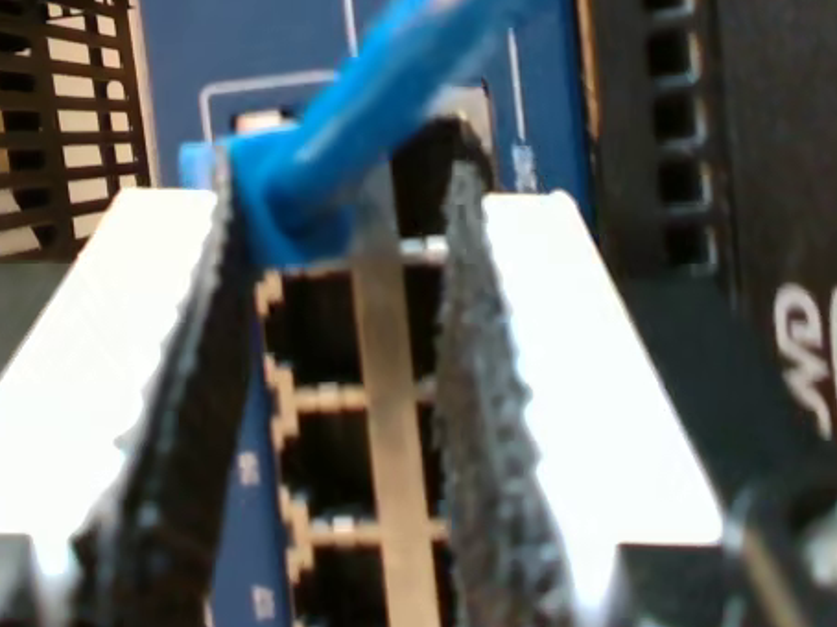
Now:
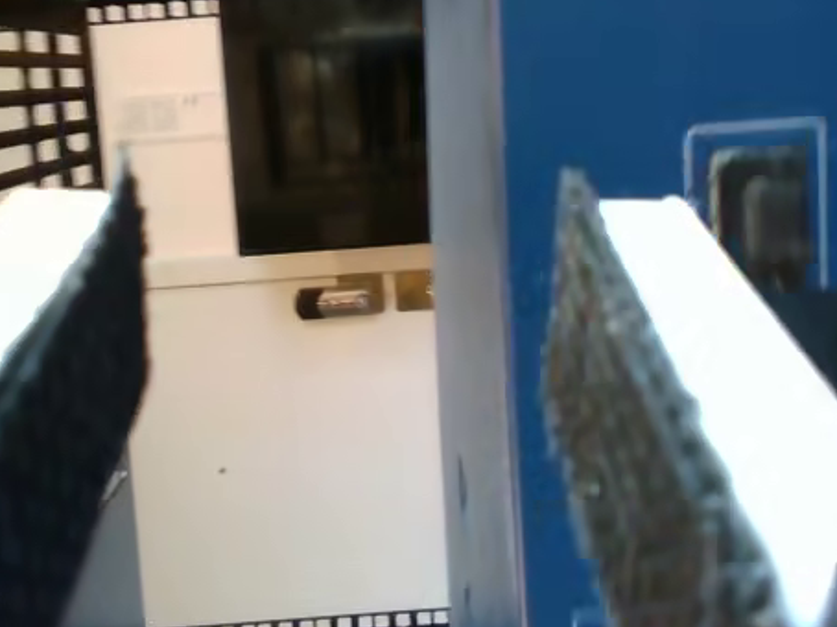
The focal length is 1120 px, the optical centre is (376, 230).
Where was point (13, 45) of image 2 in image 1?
out of view
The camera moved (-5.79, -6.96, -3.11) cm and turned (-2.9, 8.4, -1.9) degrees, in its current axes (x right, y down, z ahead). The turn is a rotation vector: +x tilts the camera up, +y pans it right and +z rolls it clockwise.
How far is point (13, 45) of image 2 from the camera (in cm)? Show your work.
Match in image 1: out of view, so can't triangulate
Estimated depth ≈ 44.0 cm
